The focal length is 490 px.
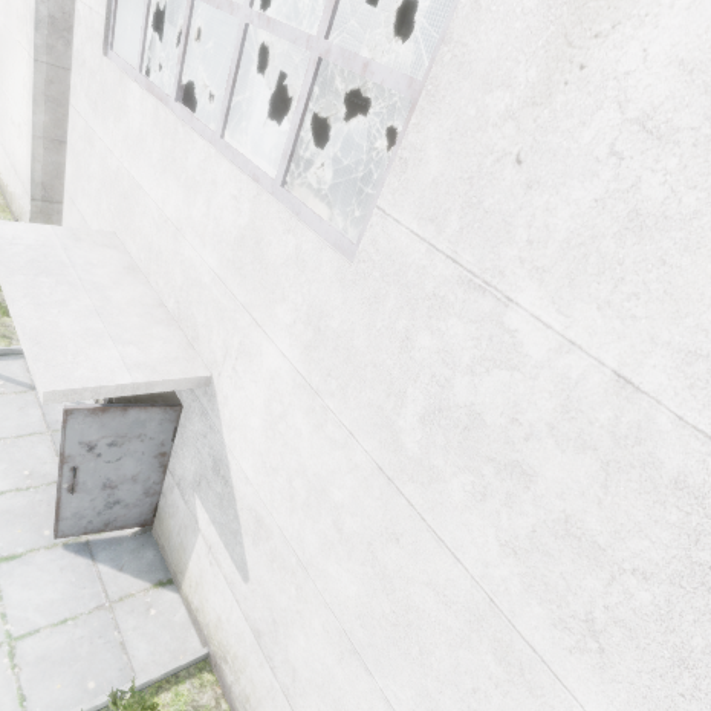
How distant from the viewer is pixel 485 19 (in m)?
2.52

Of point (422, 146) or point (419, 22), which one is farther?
point (419, 22)

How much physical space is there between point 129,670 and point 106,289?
417 cm

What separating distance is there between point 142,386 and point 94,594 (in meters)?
3.01

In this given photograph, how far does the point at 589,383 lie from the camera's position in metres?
2.23

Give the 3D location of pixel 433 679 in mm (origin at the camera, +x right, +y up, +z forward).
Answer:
(479, -2025, 2961)

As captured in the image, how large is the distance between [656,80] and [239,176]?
10.2ft

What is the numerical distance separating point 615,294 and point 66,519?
6162 millimetres

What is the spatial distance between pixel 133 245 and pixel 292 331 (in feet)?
11.4

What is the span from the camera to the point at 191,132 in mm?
4769

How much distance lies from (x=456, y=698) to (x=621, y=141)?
3034mm

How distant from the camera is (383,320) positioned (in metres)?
3.10

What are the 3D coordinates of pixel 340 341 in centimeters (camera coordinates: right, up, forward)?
(-12, 9, 340)

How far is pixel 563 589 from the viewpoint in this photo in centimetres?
235

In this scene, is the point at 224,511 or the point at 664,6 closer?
the point at 664,6

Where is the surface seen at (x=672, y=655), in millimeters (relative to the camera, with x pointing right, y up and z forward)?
(1304, -1247, 2037)

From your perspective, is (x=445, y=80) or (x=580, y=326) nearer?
(x=580, y=326)

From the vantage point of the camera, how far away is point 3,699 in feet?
14.2

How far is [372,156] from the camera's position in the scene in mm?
11672

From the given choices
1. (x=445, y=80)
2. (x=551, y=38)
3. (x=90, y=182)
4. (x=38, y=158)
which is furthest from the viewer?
(x=38, y=158)

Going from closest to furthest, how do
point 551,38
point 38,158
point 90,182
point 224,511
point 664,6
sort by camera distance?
1. point 664,6
2. point 551,38
3. point 224,511
4. point 90,182
5. point 38,158

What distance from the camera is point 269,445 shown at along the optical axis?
163 inches

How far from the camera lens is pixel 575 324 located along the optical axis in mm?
2265
